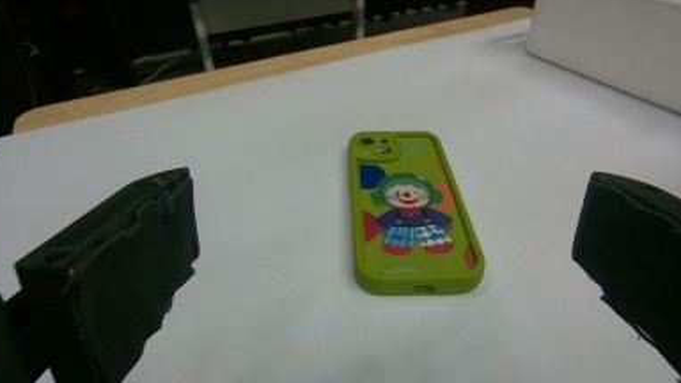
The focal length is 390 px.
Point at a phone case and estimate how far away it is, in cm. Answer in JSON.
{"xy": [419, 254], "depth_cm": 22.5}
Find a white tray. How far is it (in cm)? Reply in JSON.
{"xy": [626, 25], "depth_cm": 37.5}
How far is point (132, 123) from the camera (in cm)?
35.8
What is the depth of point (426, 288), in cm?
21.3
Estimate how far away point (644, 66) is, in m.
0.38
